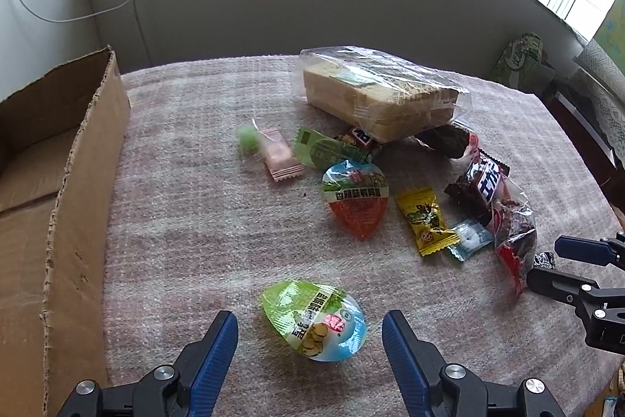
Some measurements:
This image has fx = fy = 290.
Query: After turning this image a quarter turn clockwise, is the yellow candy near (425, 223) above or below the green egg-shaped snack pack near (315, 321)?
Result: below
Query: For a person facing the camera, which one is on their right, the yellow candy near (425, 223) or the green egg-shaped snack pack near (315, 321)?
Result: the green egg-shaped snack pack
